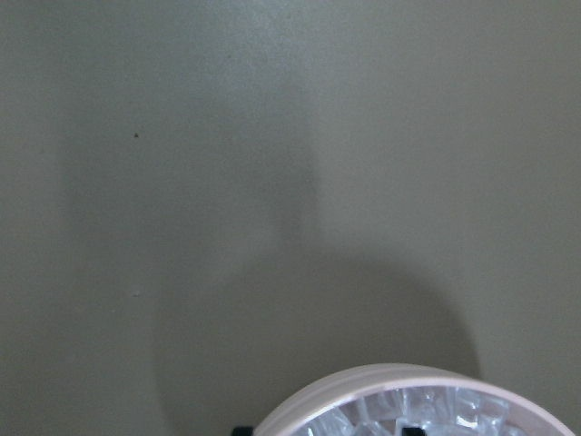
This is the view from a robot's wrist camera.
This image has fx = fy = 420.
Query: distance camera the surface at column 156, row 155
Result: Looking through the camera, the surface at column 156, row 155 is about 25.5 centimeters away.
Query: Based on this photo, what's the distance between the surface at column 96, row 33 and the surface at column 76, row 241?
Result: The segment joining the surface at column 96, row 33 and the surface at column 76, row 241 has a length of 12.5 centimeters.
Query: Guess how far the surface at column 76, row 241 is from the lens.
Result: From where the picture was taken, the surface at column 76, row 241 is about 25.0 centimeters away.
